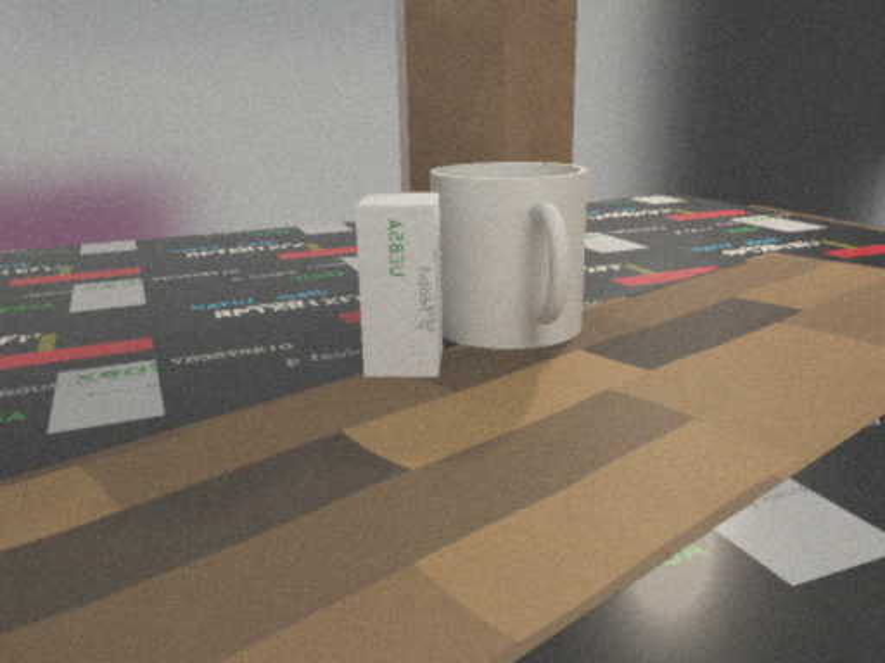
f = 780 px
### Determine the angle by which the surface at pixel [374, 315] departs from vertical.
0°

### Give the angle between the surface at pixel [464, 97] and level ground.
90°

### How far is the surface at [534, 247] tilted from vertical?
0°

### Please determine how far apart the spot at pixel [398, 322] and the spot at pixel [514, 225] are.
3.3 in

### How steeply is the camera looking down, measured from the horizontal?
18°

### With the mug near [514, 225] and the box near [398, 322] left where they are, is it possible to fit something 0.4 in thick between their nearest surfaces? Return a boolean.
True

